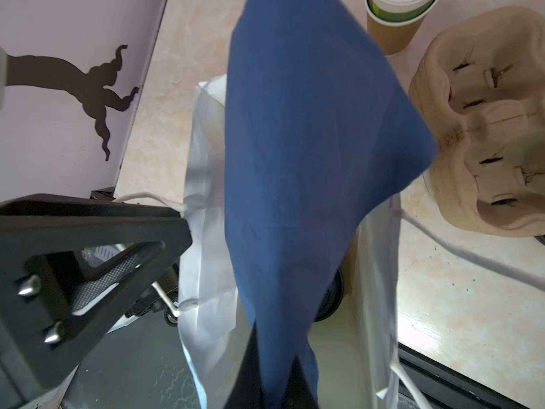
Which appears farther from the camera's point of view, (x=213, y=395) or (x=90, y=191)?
(x=90, y=191)

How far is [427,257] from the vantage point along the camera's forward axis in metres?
0.345

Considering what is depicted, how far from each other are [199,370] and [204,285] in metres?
0.050

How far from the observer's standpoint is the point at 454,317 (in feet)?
1.104

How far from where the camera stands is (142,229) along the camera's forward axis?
11.2 cm

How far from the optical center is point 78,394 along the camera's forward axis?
1.774 feet

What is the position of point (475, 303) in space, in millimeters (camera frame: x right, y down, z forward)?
(283, 128, 329)

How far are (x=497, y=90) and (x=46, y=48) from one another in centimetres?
68.6

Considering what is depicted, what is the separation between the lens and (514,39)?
0.233 meters

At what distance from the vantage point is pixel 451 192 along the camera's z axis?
10.02 inches

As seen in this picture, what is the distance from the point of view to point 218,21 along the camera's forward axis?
1.465 feet

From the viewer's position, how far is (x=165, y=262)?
0.401 feet

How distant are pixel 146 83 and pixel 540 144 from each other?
0.644 m

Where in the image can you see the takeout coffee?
(330, 294)

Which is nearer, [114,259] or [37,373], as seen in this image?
[37,373]

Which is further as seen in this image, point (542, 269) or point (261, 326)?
point (542, 269)

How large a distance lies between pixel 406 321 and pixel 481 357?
9.5 cm

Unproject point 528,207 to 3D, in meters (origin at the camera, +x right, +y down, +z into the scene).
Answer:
(0.260, 0.003, 0.236)
